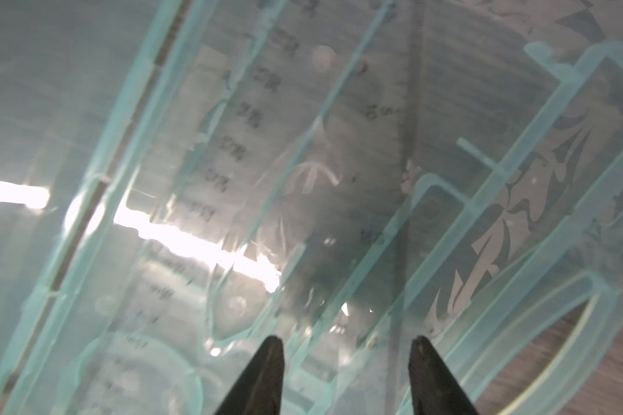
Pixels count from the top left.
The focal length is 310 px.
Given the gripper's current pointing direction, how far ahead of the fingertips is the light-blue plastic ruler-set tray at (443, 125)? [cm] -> 2.7 centimetres
